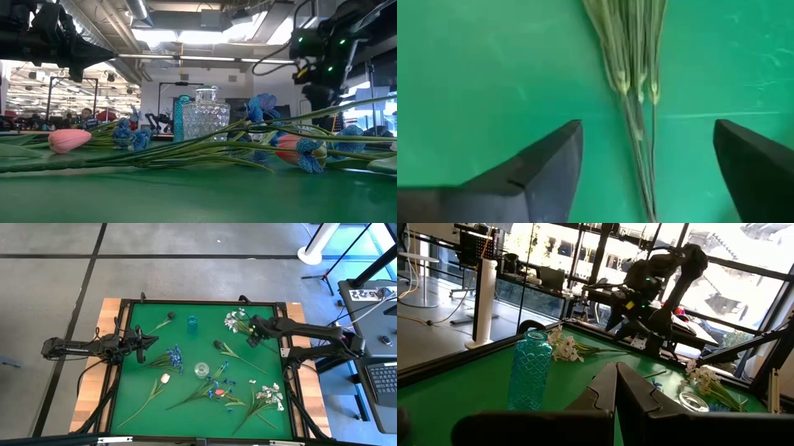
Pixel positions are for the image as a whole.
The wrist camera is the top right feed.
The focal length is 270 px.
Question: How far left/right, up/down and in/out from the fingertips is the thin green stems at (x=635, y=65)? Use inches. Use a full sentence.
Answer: To bring the fingertips to the thin green stems at (x=635, y=65), the gripper must move 0.1 in left, 0.4 in up and 2.5 in forward.

